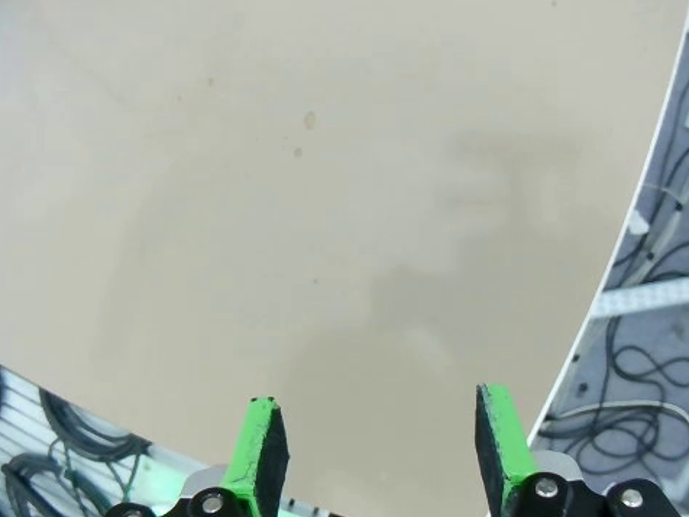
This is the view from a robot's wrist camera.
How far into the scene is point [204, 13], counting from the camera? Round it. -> About 34 cm.
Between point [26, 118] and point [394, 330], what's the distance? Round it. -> About 35 cm.
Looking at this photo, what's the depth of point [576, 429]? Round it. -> About 127 cm.
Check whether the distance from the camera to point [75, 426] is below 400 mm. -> No.
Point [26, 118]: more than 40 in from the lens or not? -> No.
